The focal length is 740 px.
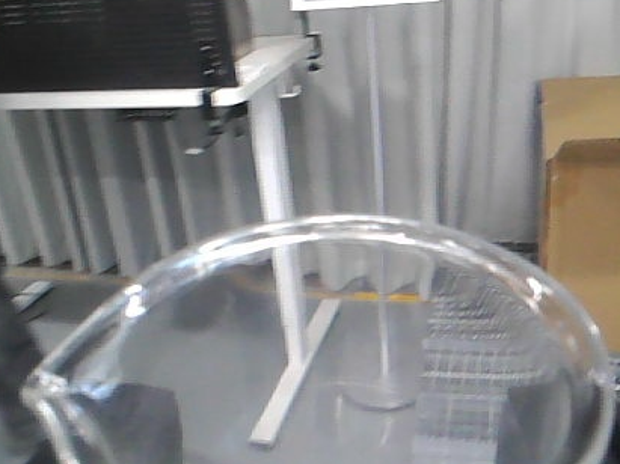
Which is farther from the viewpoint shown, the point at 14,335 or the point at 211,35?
the point at 14,335

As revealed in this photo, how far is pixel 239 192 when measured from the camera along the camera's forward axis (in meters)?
2.359

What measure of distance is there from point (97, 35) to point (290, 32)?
0.598 meters

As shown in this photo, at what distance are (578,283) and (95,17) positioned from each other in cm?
111.2

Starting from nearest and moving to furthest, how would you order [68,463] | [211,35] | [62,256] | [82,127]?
[68,463]
[211,35]
[82,127]
[62,256]

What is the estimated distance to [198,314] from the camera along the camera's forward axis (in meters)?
0.126

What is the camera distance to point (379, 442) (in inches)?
52.52

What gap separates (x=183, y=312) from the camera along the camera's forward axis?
12.2 cm

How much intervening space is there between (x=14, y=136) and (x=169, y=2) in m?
1.352

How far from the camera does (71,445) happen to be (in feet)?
0.312

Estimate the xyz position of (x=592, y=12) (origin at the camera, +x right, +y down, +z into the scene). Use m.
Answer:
(0.734, -0.572, 1.931)

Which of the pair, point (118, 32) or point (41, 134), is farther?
point (41, 134)

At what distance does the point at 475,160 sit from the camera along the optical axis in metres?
2.187

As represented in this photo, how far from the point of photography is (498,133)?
213.5 centimetres

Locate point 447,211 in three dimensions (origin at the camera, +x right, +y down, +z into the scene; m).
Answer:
(0.412, -0.061, 2.221)

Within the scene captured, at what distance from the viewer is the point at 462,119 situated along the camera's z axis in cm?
210.4

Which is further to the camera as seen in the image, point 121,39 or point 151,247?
point 151,247

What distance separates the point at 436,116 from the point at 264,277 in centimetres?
201.6

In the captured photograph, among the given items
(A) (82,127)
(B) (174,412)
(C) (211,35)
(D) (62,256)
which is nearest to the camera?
(B) (174,412)

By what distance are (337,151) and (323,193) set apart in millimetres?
143

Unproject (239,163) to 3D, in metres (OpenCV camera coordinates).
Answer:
(-0.218, -0.212, 2.317)

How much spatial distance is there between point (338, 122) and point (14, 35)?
3.099 feet

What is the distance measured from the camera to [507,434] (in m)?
0.108
